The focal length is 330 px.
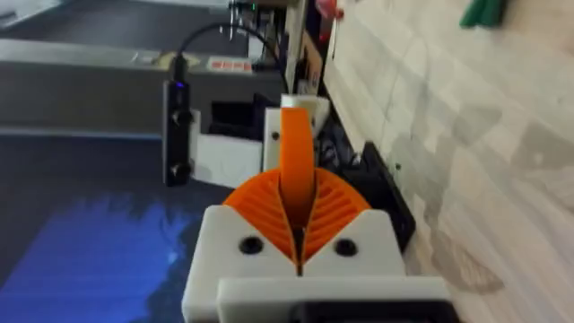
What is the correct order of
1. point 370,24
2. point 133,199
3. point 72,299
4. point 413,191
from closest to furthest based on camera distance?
point 413,191 → point 370,24 → point 72,299 → point 133,199

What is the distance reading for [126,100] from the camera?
3457 mm

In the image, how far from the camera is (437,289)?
0.360 ft

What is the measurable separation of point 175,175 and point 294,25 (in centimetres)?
202.3

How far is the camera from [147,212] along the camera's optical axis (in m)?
2.79

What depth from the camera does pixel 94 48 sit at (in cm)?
372.5

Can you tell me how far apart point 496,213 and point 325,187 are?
19.6 centimetres

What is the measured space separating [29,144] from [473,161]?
3.92 metres

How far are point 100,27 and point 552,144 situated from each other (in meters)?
4.83

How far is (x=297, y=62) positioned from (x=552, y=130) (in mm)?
1808

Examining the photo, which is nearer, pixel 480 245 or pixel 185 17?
pixel 480 245

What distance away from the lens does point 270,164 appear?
0.34 metres

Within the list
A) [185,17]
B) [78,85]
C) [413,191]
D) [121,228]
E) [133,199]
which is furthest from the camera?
[185,17]

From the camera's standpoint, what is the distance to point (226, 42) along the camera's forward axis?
470.4cm

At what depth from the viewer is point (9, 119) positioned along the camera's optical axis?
10.683ft

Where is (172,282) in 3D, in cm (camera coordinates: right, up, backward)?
(-84.5, -89.9, -234.4)

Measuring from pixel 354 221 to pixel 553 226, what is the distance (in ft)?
0.57

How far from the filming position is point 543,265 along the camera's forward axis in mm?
237

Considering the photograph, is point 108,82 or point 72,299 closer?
point 72,299

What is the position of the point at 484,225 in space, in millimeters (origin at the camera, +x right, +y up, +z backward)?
(176, -63, -298)

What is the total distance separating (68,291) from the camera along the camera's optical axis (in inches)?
85.52

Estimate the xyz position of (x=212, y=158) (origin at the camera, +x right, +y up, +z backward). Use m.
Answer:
(-0.091, -0.002, -0.378)

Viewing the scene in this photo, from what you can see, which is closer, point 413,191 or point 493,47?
point 493,47
